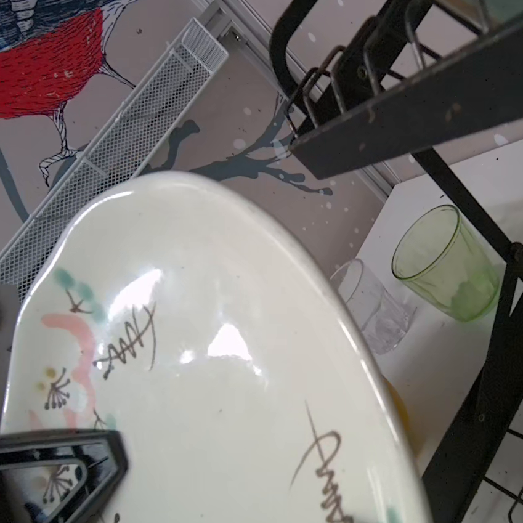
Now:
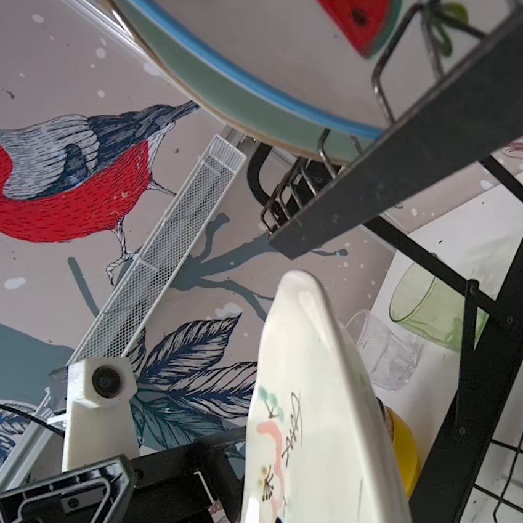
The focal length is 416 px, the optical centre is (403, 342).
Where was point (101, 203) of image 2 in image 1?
[36, 79]
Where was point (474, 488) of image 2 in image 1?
[484, 481]
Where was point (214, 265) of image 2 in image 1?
hidden
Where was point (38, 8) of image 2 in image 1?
out of view
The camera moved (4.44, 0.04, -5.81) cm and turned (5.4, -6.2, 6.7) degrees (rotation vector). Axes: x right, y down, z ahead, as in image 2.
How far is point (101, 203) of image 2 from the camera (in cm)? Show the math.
Same point in image 1: (36, 79)
Lens distortion: small, but non-square pixels can throw off triangulation
Depth ~ 65.4 cm
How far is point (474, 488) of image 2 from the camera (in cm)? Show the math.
Same point in image 1: (484, 481)
Lens distortion: small, but non-square pixels can throw off triangulation
Depth ~ 34.9 cm
